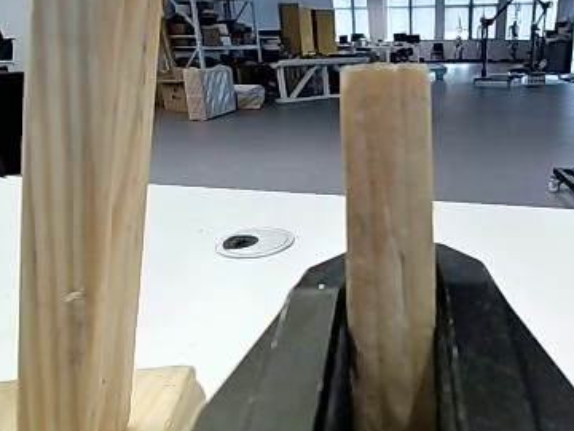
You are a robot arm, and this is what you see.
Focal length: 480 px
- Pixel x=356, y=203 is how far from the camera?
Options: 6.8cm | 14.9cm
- 6.8cm
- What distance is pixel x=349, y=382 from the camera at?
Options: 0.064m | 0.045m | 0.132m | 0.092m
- 0.064m
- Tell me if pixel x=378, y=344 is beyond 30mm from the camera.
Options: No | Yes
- Yes
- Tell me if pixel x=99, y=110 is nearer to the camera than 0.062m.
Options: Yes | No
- No
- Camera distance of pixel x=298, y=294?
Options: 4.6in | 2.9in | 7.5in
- 2.9in
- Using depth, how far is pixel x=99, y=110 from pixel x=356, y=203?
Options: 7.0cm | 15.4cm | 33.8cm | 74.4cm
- 7.0cm
